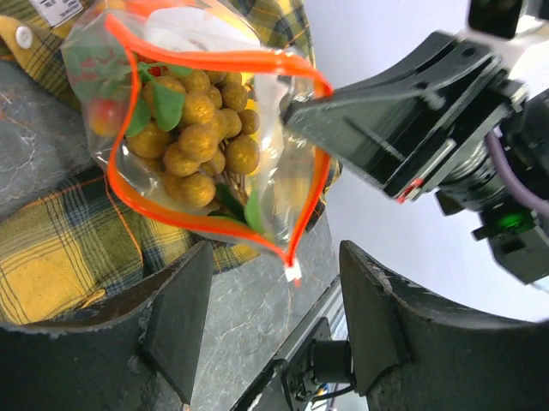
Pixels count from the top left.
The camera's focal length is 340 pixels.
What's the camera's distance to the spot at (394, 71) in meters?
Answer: 0.210
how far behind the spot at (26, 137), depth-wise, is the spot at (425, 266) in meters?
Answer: 0.517
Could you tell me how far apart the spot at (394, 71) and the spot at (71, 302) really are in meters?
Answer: 0.255
